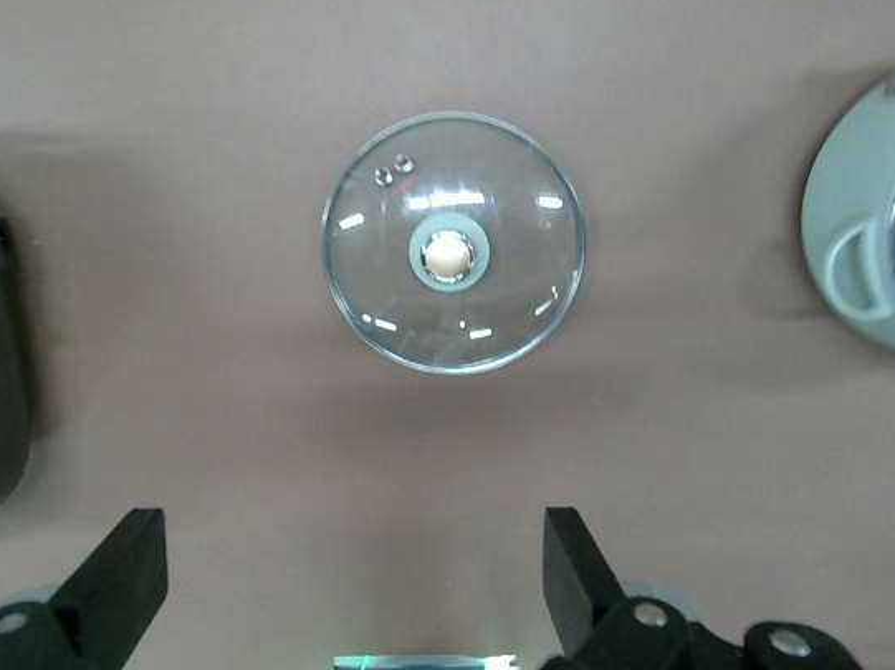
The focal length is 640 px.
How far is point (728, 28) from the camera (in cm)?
53.3
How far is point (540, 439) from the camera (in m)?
0.618
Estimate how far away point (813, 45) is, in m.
0.529
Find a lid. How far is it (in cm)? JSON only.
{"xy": [455, 240], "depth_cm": 54.3}
